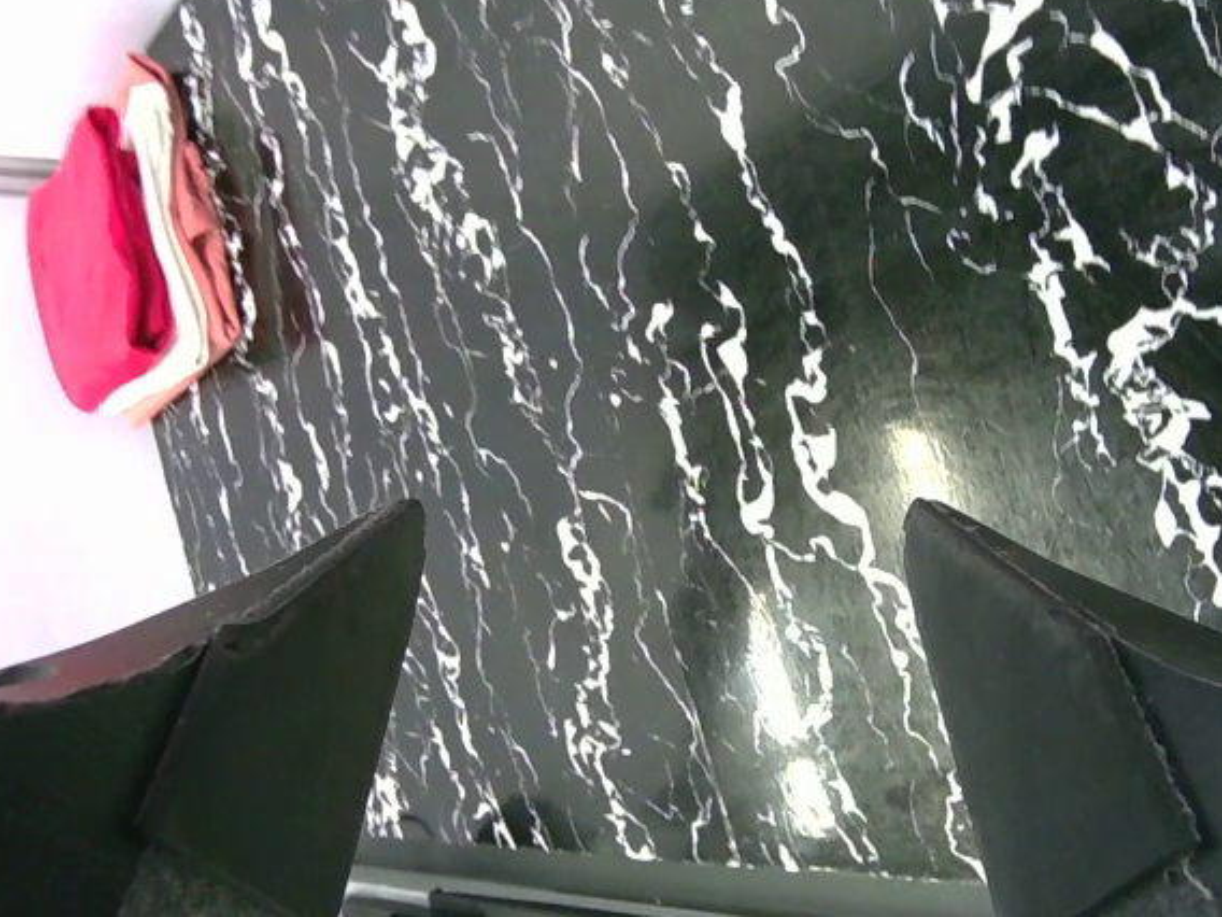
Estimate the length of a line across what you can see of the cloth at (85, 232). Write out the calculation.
Real span ≈ 19.5 cm
Endpoints: (65, 150), (123, 382)
Apparent span = sqrt((123 - 65)^2 + (382 - 150)^2) = 239 px
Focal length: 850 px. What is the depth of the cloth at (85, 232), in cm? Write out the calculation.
Depth = focal length * real span / apparent span = 850 * 19.5 / 239 = 69.4 cm
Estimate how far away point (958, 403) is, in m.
0.342
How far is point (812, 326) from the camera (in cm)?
37.8
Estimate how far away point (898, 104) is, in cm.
34.1
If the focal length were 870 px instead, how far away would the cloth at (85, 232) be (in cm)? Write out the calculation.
Depth = focal length * real span / apparent span = 870 * 19.5 / 239 = 71.0 cm
